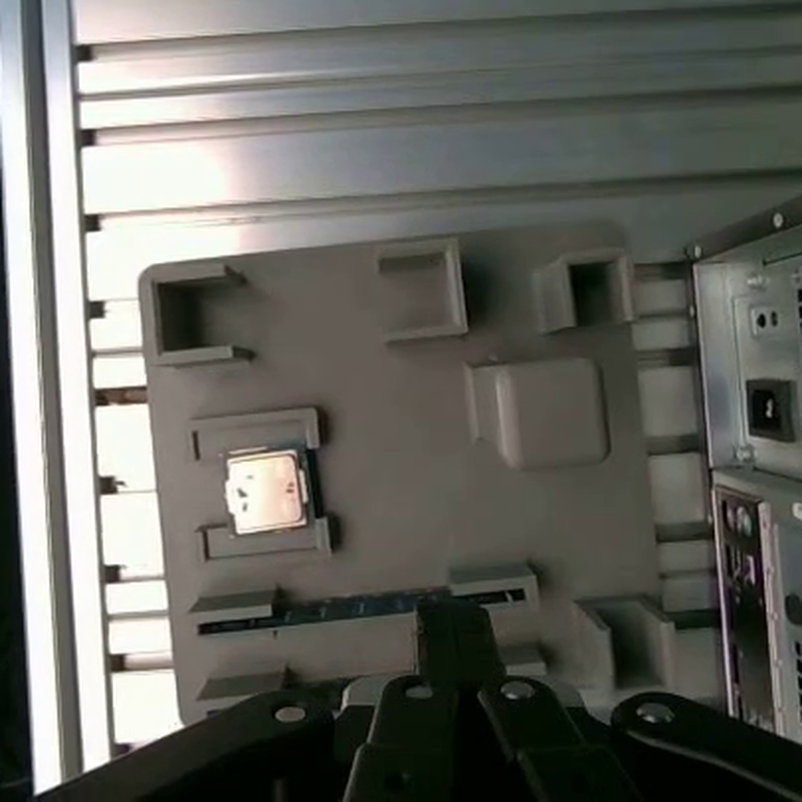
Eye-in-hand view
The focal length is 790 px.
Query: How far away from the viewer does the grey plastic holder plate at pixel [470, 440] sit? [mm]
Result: 349
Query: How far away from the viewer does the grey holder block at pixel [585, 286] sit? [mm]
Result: 343
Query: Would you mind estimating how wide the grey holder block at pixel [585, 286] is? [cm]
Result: 4.1
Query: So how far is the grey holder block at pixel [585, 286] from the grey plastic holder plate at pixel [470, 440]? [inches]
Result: 3.3
